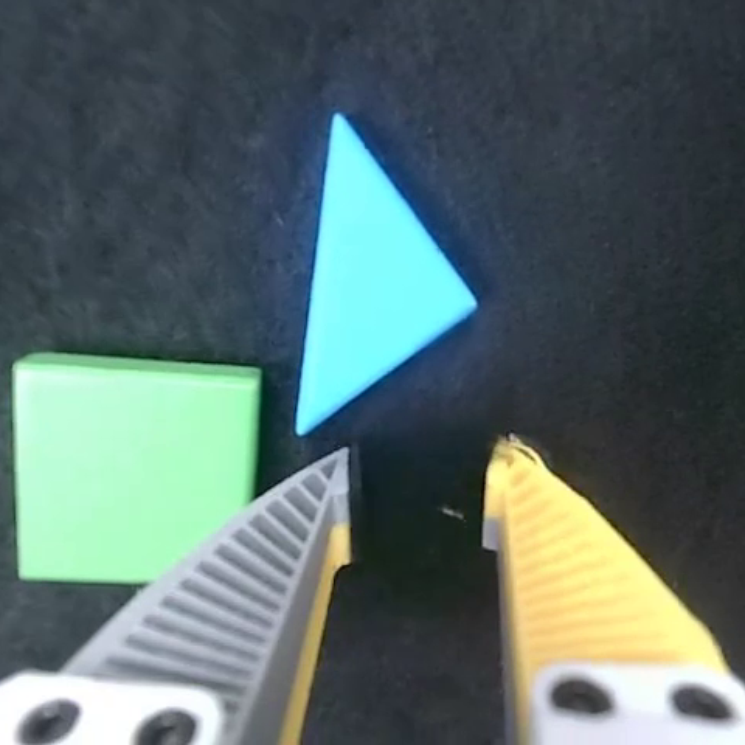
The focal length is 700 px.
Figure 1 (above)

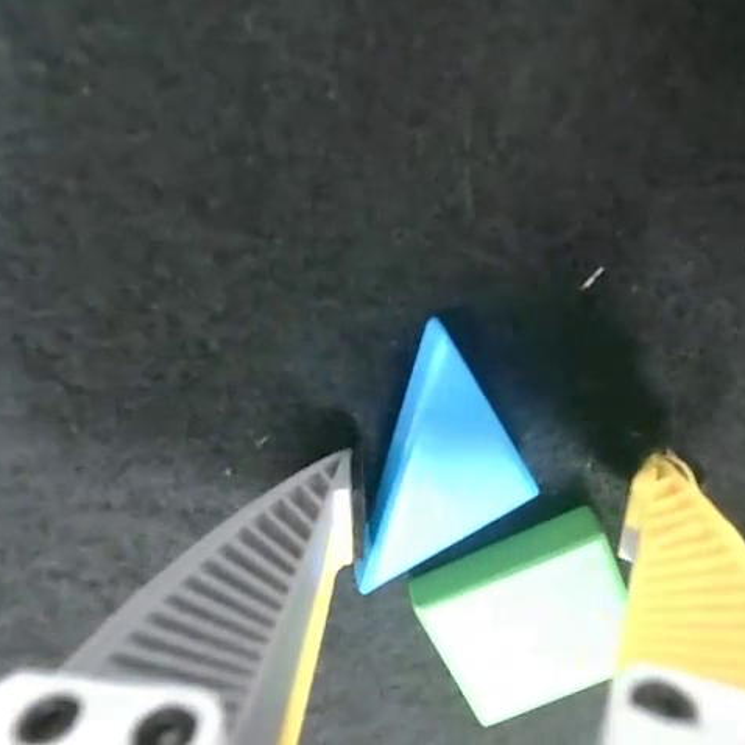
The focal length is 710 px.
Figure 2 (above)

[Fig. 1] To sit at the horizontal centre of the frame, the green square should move right.
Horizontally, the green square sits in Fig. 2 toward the right.
